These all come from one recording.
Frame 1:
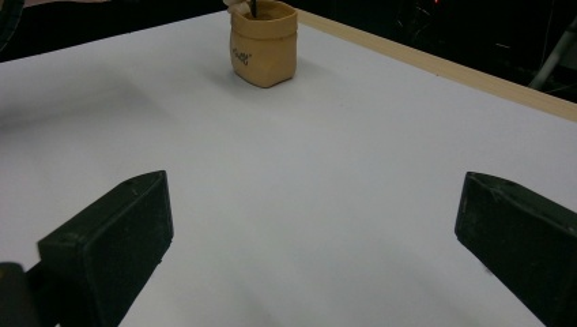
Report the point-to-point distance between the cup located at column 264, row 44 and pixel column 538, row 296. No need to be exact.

approximately 302 mm

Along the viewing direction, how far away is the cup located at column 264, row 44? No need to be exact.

approximately 312 mm

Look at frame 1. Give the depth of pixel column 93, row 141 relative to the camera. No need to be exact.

approximately 279 mm

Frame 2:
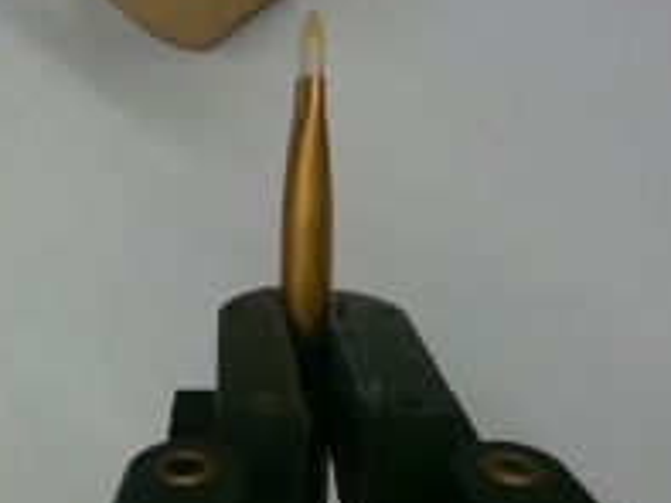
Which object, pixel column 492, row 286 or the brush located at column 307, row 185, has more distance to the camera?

pixel column 492, row 286

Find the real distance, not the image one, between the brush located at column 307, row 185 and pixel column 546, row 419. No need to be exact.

approximately 145 mm

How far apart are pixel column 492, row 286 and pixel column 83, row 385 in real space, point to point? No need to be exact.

approximately 122 mm

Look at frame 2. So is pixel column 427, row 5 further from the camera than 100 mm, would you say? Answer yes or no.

yes

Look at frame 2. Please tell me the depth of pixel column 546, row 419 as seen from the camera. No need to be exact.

approximately 205 mm

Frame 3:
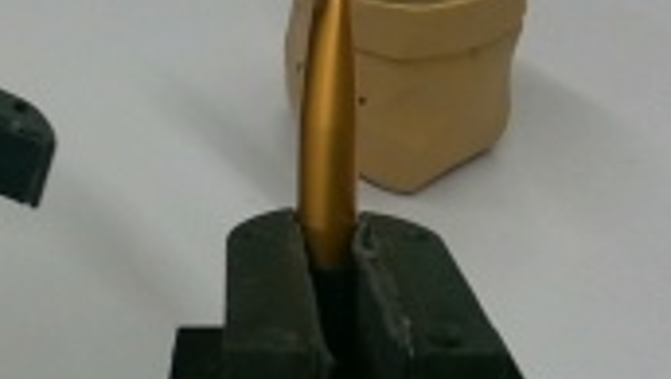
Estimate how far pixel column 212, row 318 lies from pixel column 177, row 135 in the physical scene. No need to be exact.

approximately 96 mm

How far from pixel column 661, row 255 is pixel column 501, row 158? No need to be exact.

approximately 66 mm

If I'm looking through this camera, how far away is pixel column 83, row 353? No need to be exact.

approximately 257 mm

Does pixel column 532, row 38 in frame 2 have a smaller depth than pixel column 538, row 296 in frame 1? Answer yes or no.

no

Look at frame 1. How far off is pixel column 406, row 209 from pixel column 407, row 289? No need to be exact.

approximately 62 mm

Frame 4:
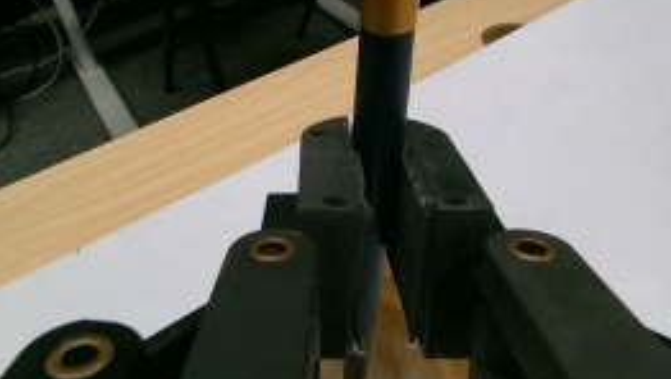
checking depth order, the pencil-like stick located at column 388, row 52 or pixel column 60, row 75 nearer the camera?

the pencil-like stick located at column 388, row 52

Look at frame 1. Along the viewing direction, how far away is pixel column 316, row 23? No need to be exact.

approximately 559 mm

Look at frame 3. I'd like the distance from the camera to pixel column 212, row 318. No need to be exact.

approximately 265 mm

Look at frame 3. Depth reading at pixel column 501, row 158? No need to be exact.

approximately 319 mm

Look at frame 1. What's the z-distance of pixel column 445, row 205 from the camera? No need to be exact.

approximately 221 mm

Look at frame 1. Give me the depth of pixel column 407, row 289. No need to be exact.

approximately 175 mm

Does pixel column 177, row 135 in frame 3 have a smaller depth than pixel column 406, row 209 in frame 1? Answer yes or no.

no

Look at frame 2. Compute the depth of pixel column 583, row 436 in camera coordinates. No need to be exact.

approximately 204 mm

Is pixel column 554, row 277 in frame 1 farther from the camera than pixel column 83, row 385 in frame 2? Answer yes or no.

no

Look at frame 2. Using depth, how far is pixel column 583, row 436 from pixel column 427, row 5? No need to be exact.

approximately 162 mm

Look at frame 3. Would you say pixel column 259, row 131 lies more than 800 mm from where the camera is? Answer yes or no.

no

